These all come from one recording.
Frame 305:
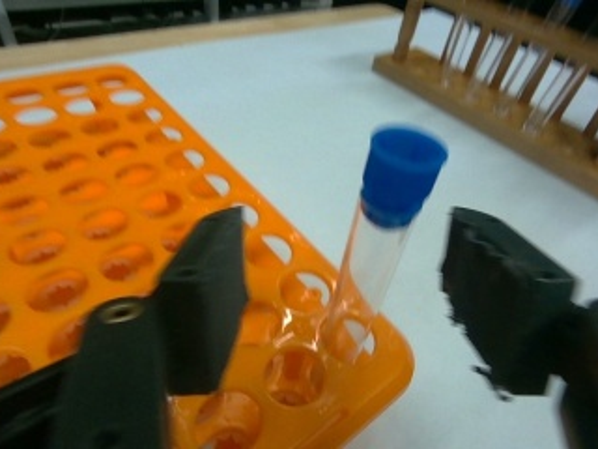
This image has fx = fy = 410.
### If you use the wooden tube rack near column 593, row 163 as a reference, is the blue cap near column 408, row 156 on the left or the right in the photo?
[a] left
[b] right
[a]

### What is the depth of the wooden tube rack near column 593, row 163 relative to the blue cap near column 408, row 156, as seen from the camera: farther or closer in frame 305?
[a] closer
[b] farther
[b]

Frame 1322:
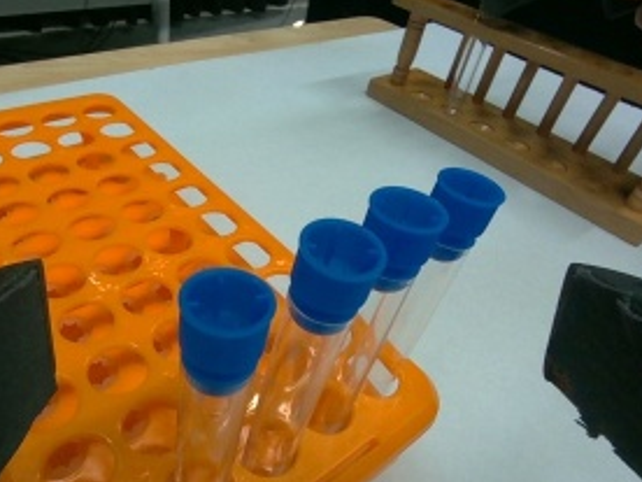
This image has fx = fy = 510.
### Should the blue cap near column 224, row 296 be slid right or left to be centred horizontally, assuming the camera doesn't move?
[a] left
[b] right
[b]

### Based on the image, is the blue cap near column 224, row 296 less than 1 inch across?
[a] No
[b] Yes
[b]

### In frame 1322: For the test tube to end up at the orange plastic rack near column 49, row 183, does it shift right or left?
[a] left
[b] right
[a]

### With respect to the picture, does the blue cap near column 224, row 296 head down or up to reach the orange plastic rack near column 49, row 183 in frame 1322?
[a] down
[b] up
[b]

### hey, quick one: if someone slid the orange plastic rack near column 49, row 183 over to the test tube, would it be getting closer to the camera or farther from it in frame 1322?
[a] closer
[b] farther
[a]

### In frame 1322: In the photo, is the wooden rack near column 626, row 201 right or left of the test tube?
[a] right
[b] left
[a]

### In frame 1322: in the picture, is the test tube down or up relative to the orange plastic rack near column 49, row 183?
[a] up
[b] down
[b]

